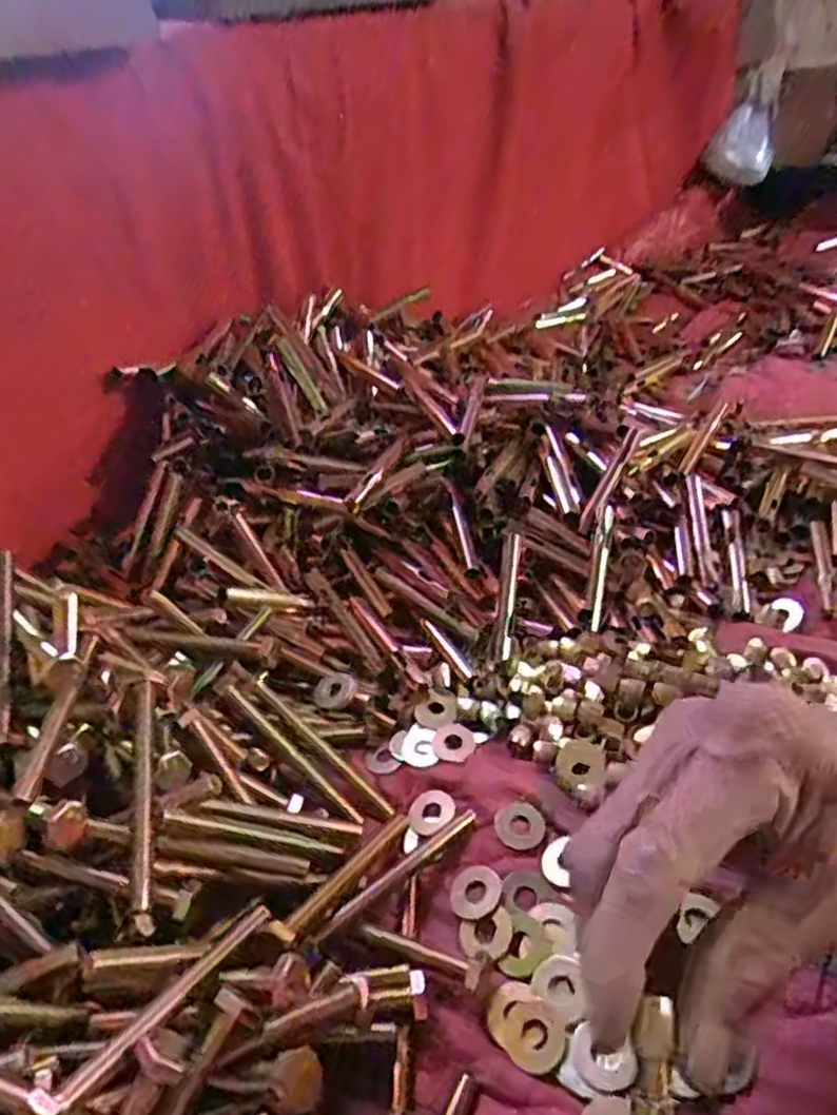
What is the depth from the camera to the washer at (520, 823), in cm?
35.5
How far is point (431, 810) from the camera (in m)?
0.370
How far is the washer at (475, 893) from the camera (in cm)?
33.2
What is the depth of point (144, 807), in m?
0.309
